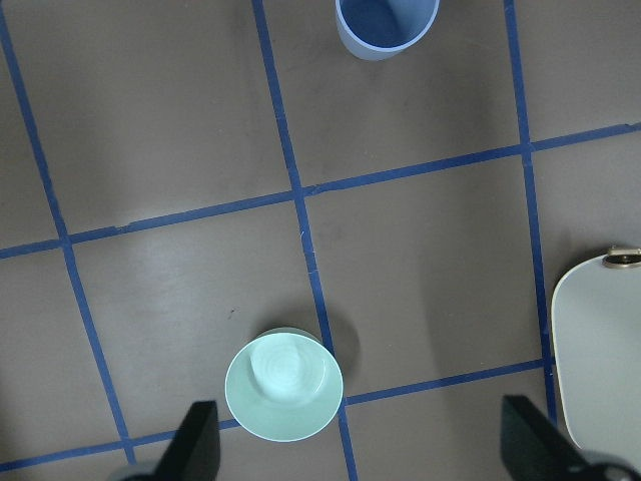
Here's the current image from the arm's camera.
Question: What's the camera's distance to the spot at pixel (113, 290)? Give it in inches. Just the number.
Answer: 19.3

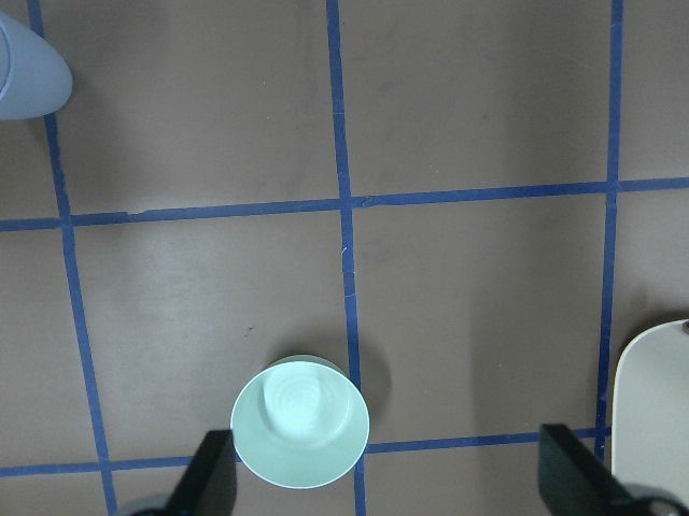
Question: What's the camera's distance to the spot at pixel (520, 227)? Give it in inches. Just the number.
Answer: 17.6

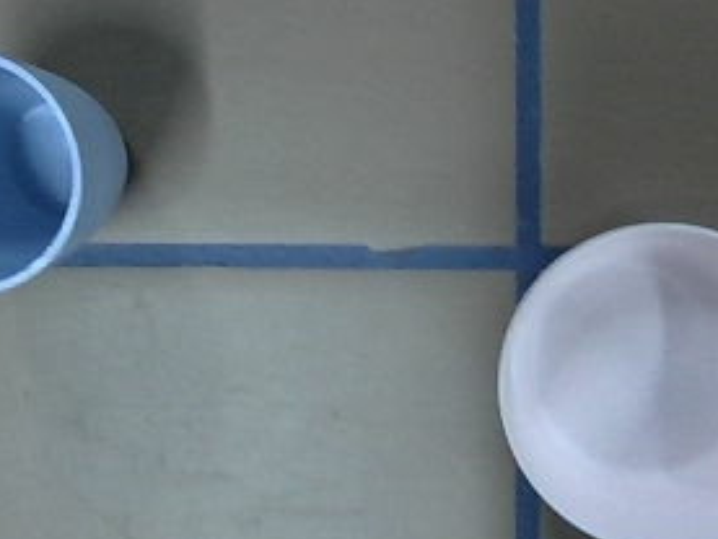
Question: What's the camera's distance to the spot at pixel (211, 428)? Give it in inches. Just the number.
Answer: 19.7

